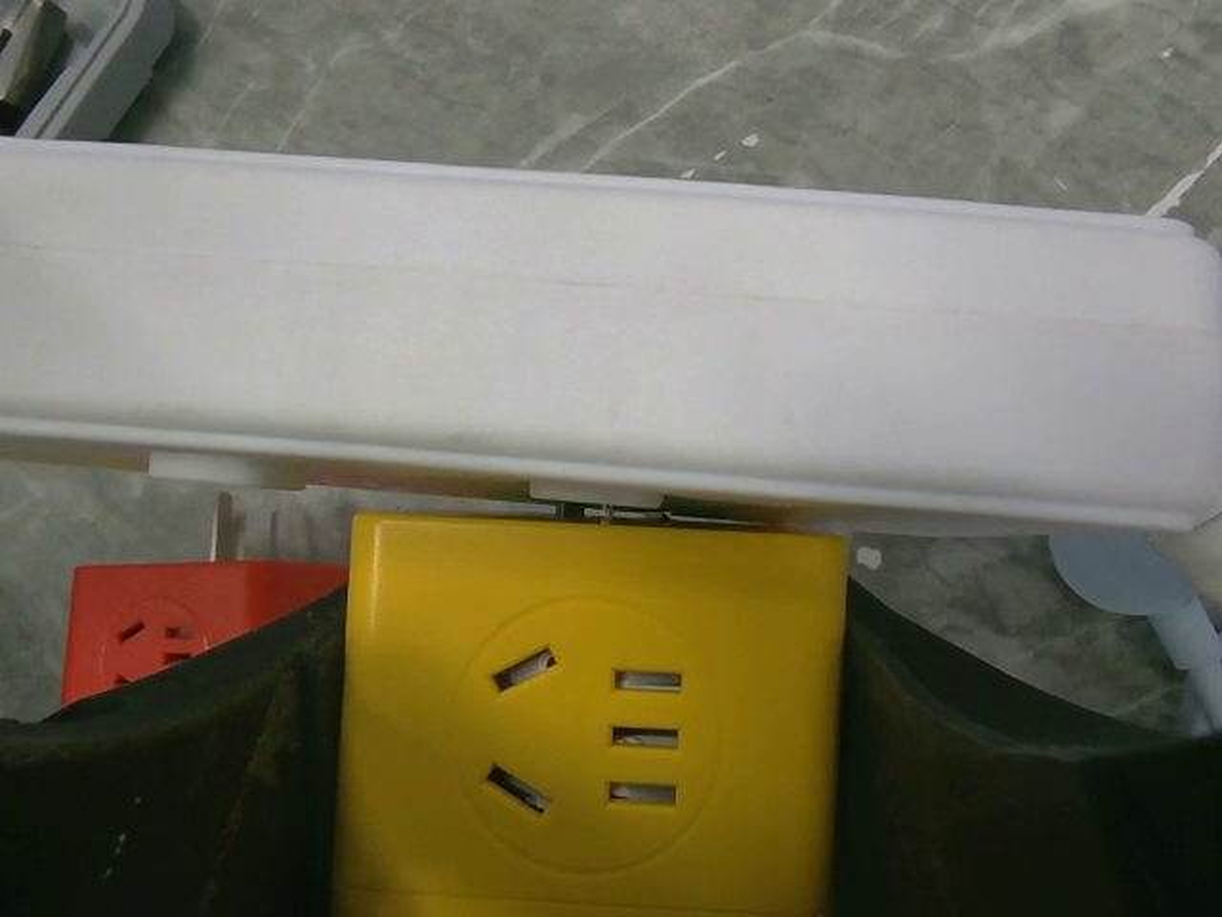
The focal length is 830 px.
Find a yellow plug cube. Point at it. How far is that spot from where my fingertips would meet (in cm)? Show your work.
Where the fingertips would meet: at (609, 559), depth: about 14.9 cm
Yellow plug cube: at (594, 663), depth: about 9.6 cm
Forward = object depth - fingertip depth = 9.6 - 14.9 = -5.3 cm
Right of the fingertips: about 0.0 cm
Down from the fingertips: about 0.6 cm
Total distance = sqrt(forward^2 + right^2 + down^2) = sqrt((-5.3)^2 + 0.0^2 + 0.6^2) = 5.3 cm
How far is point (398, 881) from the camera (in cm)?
9.4
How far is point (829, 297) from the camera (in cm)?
8.6
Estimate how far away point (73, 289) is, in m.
0.086
